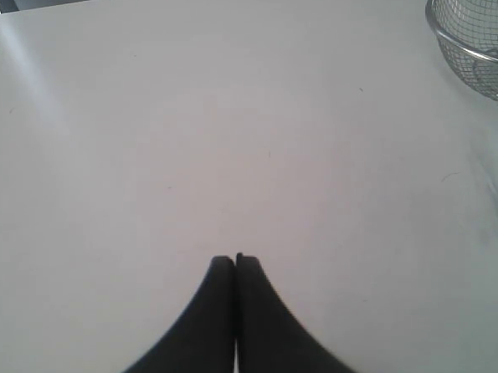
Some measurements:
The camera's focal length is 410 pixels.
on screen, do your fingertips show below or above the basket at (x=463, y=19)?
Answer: below
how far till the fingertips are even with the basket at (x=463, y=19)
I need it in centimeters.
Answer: approximately 32.4 cm
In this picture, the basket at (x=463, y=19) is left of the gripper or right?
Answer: right
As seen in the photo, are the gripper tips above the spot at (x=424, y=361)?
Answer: yes
